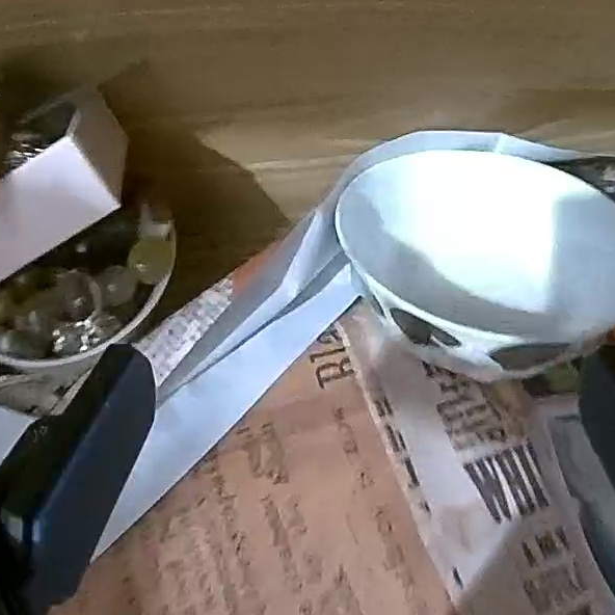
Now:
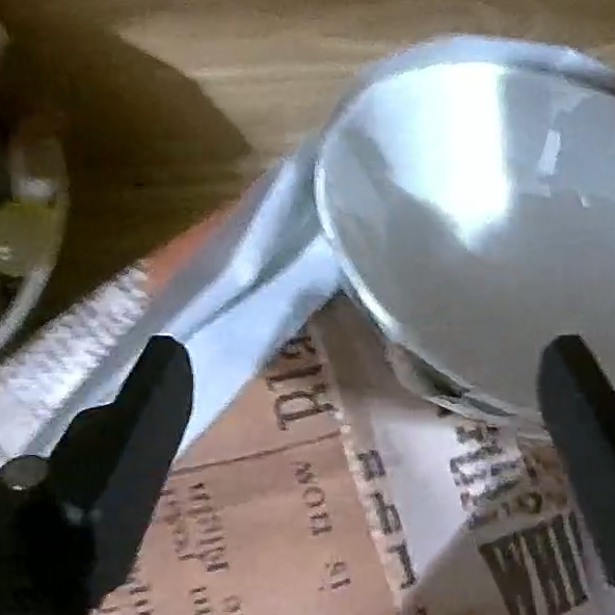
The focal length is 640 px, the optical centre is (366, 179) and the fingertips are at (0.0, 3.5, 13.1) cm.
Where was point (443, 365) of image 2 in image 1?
[431, 344]
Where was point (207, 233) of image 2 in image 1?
[269, 256]
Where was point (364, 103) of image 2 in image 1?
[361, 178]
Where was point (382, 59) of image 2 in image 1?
[372, 151]
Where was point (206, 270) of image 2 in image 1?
[269, 281]
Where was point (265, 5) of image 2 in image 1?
[296, 118]
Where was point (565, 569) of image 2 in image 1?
[528, 482]
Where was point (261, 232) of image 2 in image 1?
[302, 259]
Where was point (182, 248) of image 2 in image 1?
[254, 266]
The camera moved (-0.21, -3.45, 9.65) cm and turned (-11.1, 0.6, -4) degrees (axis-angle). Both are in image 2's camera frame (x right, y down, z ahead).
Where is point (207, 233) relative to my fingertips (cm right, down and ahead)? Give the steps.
Same point in image 1: (269, 256)
Lens distortion: small
With the camera's turn undone = (269, 256) rotated by (11.1, -0.6, 4) degrees = (262, 124)
Disparity in y = 124 - 233 = -109 px
Pixels from centre = 124 - 179 = -55 px
Depth = (focal length * move down - pixels from centre * move ahead) / disparity = (640 * (-3.45) - (-55) * 9.65) / (-109) = (-2208 - (-530.75)) / (-109) = -1677.25 / (-109) = 15.4 cm
Right of the camera = (x - centre x) * depth / focal length = (207 - 366) * 15.4 / 640 = -3.8 cm
Down from the camera = (y - centre y) * depth / focal length = (233 - 179) * 15.4 / 640 = 1.3 cm
From the fingertips = (right, down, depth) - fingertips = (-3.8, 1.3, 15.4) - (0.0, 3.5, 13.1) = (-3.8, -2.2, 2.3) cm
Between the fingers? no
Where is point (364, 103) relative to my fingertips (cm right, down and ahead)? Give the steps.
Same point in image 1: (361, 178)
Lens distortion: small
With the camera's turn undone = (361, 178) rotated by (11.1, -0.6, 4) degrees = (359, 52)
Disparity in y = 52 - 103 = -51 px
Pixels from centre = 52 - 179 = -127 px
Depth = (focal length * move down - pixels from centre * move ahead) / disparity = (640 * (-3.45) - (-127) * 9.65) / (-51) = (-2208 - (-1225.55)) / (-51) = -982.45 / (-51) = 19.3 cm
Right of the camera = (x - centre x) * depth / focal length = (364 - 366) * 19.3 / 640 = -0.1 cm
Down from the camera = (y - centre y) * depth / focal length = (103 - 179) * 19.3 / 640 = -2.3 cm
From the fingertips = (right, down, depth) - fingertips = (-0.1, -2.3, 19.3) - (0.0, 3.5, 13.1) = (-0.1, -5.8, 6.2) cm
Between the fingers? no
